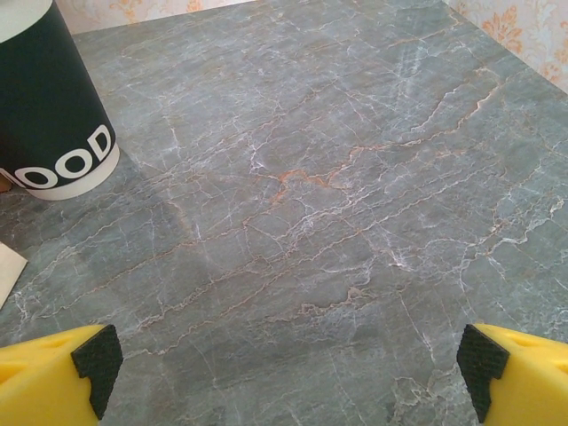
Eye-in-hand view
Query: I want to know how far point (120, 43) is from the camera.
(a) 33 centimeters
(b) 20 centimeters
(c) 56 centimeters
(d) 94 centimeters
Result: (a) 33 centimeters
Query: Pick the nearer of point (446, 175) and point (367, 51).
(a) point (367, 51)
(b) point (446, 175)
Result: (b) point (446, 175)
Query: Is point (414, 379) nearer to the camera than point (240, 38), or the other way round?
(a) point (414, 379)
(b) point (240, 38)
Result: (a) point (414, 379)
